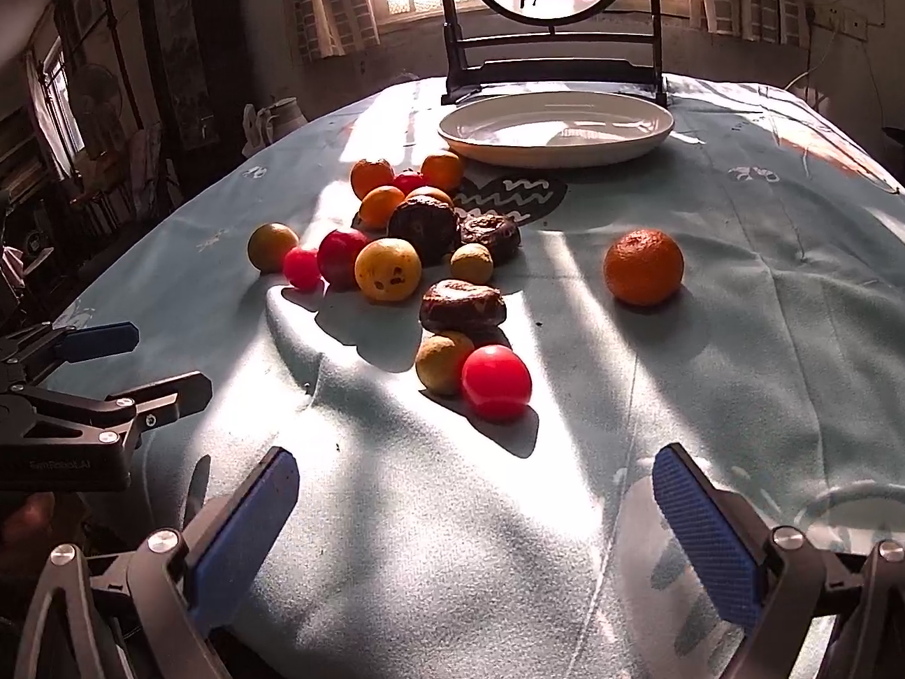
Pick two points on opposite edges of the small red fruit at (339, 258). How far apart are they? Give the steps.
True span ≈ 3.9 cm
Edges: (332, 286), (347, 228)
Apparent span = √((347 - 332)² + (286 - 228)²) = 60 px
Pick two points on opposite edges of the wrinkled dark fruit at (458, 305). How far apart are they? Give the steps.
True span ≈ 4.0 cm
Edges: (420, 304), (505, 308)
Apparent span = √((505 - 420)² + (308 - 304)²) = 85 px
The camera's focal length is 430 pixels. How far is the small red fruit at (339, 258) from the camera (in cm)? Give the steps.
Distance from the camera = focal length × true span / apparent span = 430 × 3.9 / 60 = 27.9 cm
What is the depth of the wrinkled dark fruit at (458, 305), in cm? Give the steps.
Distance from the camera = focal length × true span / apparent span = 430 × 4.0 / 85 = 20.2 cm
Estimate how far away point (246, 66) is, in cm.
136.9
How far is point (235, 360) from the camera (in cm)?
23.2
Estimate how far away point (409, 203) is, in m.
0.28
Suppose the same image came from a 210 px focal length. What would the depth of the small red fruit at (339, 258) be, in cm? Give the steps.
Distance from the camera = focal length × true span / apparent span = 210 × 3.9 / 60 = 13.7 cm
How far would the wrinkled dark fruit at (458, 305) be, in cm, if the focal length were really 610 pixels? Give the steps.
Distance from the camera = focal length × true span / apparent span = 610 × 4.0 / 85 = 28.7 cm
